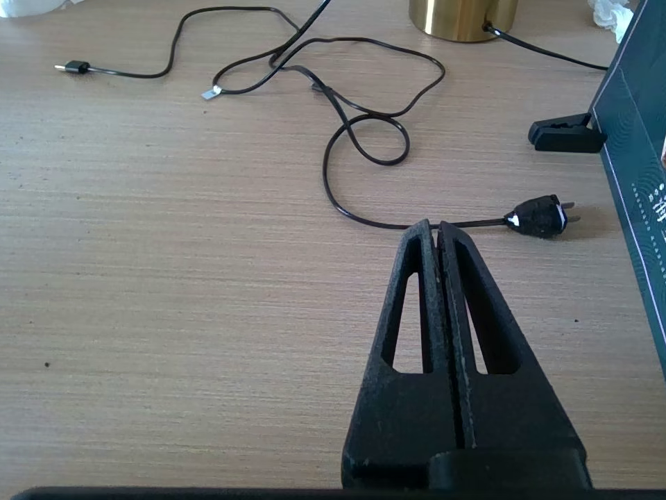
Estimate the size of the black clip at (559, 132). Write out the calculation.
Actual size: about 7.1 cm
Opposite edges: (528, 132), (602, 132)
Size in the image = 602 - 528 = 74 px
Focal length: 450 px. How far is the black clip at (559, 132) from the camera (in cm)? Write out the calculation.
Distance = focal length * actual size / size in the image = 450 * 7.1 / 74 = 43.2 cm
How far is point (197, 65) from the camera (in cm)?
46.9
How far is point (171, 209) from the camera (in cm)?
36.6
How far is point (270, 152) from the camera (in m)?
0.407
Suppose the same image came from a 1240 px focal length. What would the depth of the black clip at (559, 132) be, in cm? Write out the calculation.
Distance = focal length * actual size / size in the image = 1240 * 7.1 / 74 = 119.0 cm
